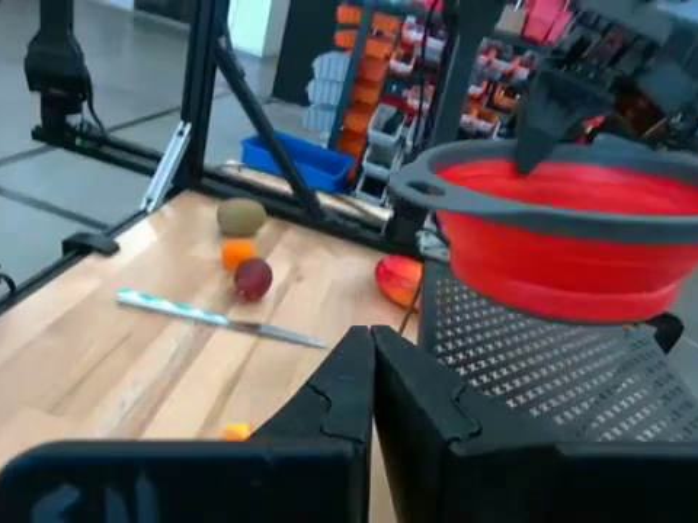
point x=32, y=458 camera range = 0.03 m
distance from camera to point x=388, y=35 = 2.56 m
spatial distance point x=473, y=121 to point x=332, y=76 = 1.00 m
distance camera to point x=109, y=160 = 0.78 m
